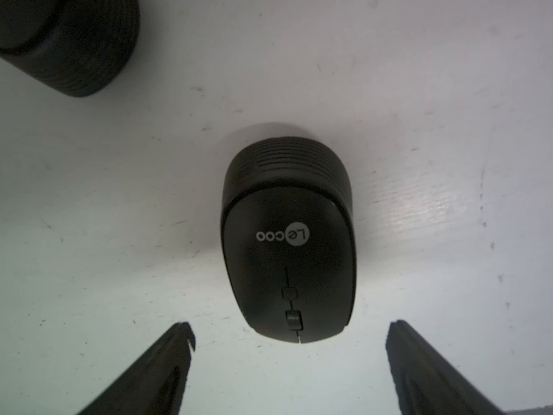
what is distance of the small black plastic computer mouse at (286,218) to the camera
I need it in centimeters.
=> 9.2
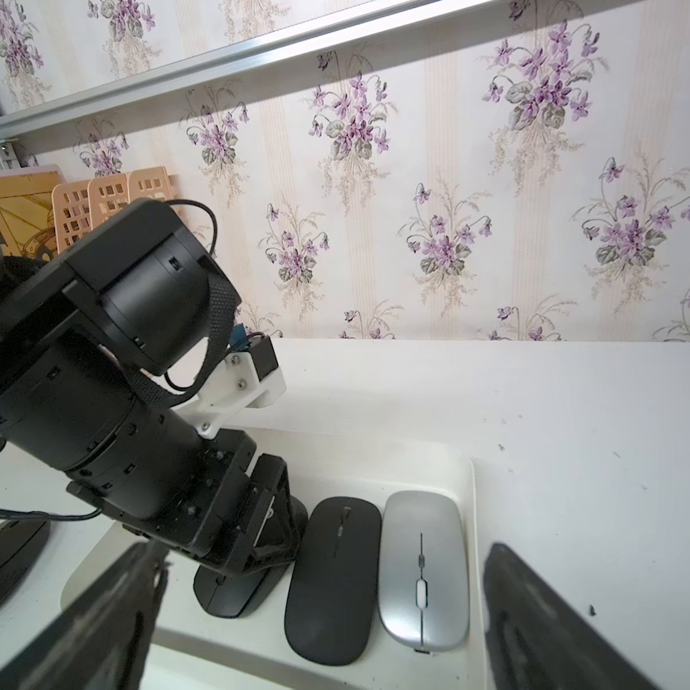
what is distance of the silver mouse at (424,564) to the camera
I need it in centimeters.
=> 26.1
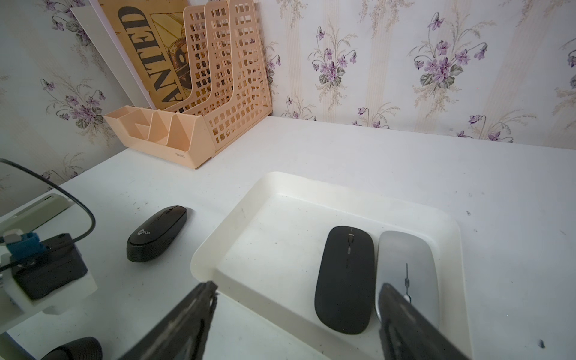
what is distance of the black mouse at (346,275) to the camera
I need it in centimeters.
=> 22.1
